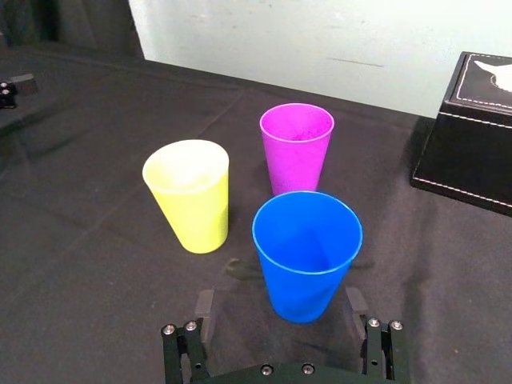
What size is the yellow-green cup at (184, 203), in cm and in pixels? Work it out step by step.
True span ~ 9.0 cm
Edge pixels: (184, 247), (185, 140)
Span in the image = sqrt((185 - 184)**2 + (247 - 140)**2) = 107 px
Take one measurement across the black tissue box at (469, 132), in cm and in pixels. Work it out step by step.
True span ~ 14.8 cm
Edge pixels: (460, 200), (480, 54)
Span in the image = sqrt((480 - 460)**2 + (200 - 54)**2) = 147 px
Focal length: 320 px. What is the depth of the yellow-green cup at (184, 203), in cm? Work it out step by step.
Distance = focal length * true span / span in the image = 320 * 9.0 / 107 = 26.9 cm
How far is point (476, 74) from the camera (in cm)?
28.8
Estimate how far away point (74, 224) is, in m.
0.31
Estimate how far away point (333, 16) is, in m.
0.64
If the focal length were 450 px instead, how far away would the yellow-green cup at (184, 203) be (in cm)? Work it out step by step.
Distance = focal length * true span / span in the image = 450 * 9.0 / 107 = 37.9 cm
